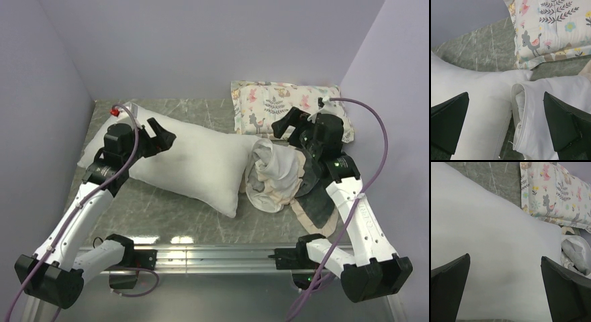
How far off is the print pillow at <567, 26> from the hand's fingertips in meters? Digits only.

0.303

